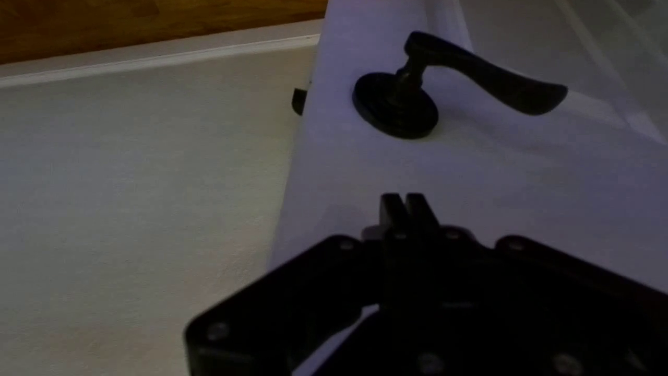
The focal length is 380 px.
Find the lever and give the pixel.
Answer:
[485,78]

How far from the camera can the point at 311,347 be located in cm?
10.9

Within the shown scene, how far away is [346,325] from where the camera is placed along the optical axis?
0.123m

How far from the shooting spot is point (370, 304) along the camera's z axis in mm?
128

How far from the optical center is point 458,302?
0.101 m

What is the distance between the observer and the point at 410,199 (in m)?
0.165

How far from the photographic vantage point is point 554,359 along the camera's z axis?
0.070m

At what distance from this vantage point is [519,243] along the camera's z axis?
0.398 feet

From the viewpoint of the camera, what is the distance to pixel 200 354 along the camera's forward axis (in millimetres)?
79

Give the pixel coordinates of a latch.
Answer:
[298,101]
